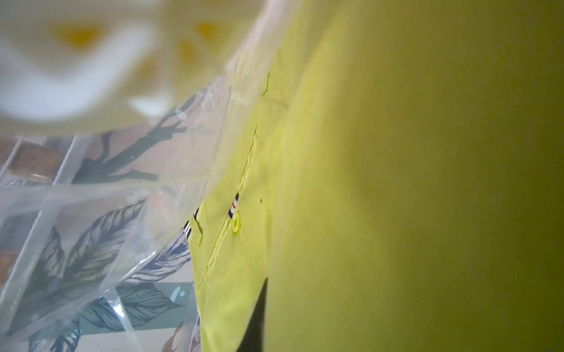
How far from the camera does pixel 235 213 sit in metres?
0.159

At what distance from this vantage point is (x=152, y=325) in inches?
16.36

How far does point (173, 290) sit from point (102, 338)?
128mm

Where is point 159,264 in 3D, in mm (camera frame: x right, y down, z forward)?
(-275, 188, 439)

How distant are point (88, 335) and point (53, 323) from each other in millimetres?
57

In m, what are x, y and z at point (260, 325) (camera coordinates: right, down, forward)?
(-0.008, 0.048, 0.067)

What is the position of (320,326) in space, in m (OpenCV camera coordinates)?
(0.012, 0.045, 0.061)

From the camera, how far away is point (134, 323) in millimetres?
401

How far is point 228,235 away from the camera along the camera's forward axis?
162 mm

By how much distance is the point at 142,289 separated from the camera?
0.416 meters

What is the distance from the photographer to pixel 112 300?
0.388m

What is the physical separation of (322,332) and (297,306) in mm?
12

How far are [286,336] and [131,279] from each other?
19.42 inches

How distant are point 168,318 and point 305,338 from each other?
0.513 metres

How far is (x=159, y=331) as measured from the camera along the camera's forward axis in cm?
42.1

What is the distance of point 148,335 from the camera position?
0.409 metres

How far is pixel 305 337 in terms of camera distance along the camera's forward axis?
0.064 metres

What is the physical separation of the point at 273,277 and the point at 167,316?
493mm
